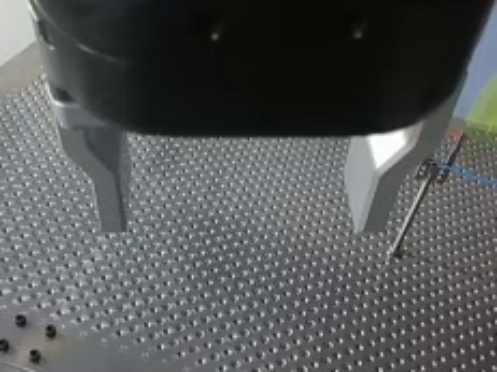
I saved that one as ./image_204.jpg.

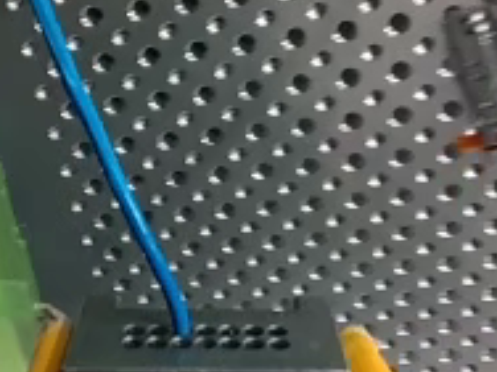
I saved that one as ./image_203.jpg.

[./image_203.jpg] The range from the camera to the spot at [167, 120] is 350 mm.
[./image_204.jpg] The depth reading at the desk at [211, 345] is 610 mm.
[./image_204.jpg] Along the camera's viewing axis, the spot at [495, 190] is 948 mm out.
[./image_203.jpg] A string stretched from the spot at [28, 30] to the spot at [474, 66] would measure 211 mm.
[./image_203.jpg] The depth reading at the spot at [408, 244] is 377 mm.
